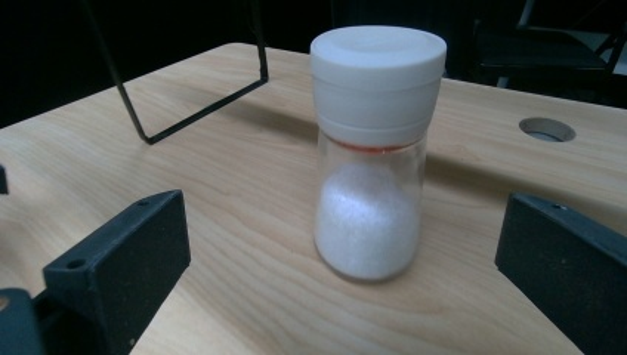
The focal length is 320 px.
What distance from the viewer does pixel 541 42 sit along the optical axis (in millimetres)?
1220

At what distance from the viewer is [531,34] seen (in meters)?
1.271

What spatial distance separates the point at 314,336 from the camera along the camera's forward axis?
0.210m

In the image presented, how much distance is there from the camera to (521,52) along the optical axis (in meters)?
1.125

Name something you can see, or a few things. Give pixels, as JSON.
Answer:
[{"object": "white-capped shaker", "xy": [373, 156]}]

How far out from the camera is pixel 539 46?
1.185 m

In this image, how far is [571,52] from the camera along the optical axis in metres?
1.110
